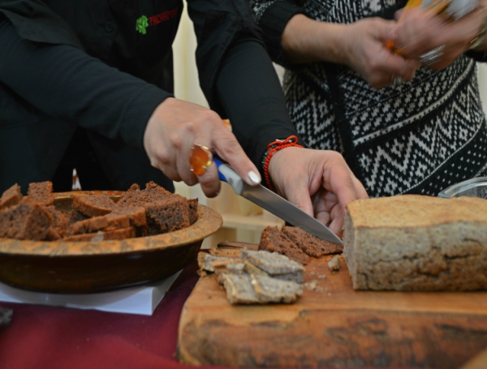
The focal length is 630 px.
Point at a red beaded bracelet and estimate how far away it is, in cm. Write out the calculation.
Pixel: (271, 152)
Opposite edges: (265, 182), (290, 135)
Size in the image = sqrt((290 - 265)^2 + (182 - 135)^2) = 53 px
Actual size ≈ 6.8 cm
Distance = focal length * actual size / size in the image = 630 * 6.8 / 53 = 80.8 cm
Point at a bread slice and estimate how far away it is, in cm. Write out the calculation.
Pixel: (275, 264)
Opposite edges: (240, 251), (303, 276)
Size in the image = sqrt((303 - 240)^2 + (276 - 251)^2) = 68 px
Actual size ≈ 6.6 cm
Distance = focal length * actual size / size in the image = 630 * 6.6 / 68 = 61.1 cm
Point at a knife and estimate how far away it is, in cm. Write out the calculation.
Pixel: (275, 204)
Opposite edges: (213, 160), (342, 243)
Size in the image = sqrt((342 - 213)^2 + (243 - 160)^2) = 153 px
Actual size ≈ 17.7 cm
Distance = focal length * actual size / size in the image = 630 * 17.7 / 153 = 72.9 cm
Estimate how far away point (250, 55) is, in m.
0.887
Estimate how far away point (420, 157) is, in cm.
87.8
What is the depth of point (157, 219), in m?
0.653
